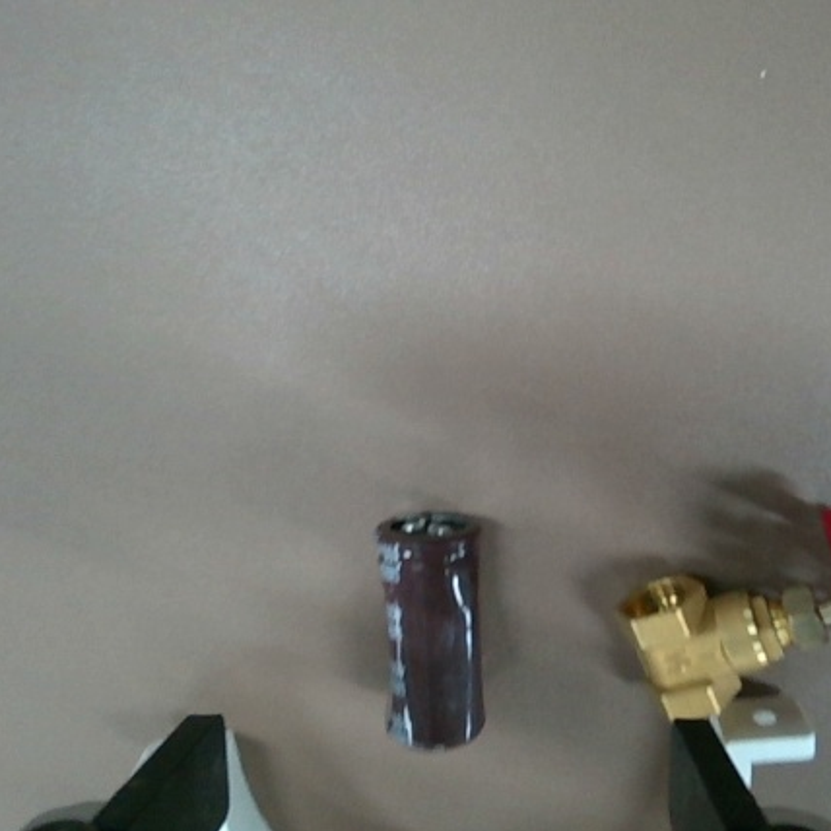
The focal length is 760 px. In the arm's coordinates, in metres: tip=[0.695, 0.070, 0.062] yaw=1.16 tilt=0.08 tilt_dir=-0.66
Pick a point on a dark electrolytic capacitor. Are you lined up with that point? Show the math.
Dark electrolytic capacitor: pixel (432, 626)
Where the gripper would land: (461, 674)
Error right in the picture ≈ -0.007 m
Error up in the picture ≈ 0.014 m
Picture right, in the arm's axes = (cos(yaw), sin(yaw)) = (cos(1.16), sin(1.16)) = (0.399, 0.917)
Picture up, in the arm's axes = (-sin(yaw), cos(yaw)) = (-0.917, 0.399)
Move = error right × picture right + error up × picture up = -0.007 × (0.399, 0.917) + 0.014 × (-0.917, 0.399) = (-0.016, -0.001) m
New position = tip + move = (0.695, 0.070) + (-0.016, -0.001) = (0.679, 0.069) m
Distance to move = √((-0.016)² + (-0.001)²) = 0.016 m
Lined up (within 0.02 m)? 0.016 < 0.02, so yes
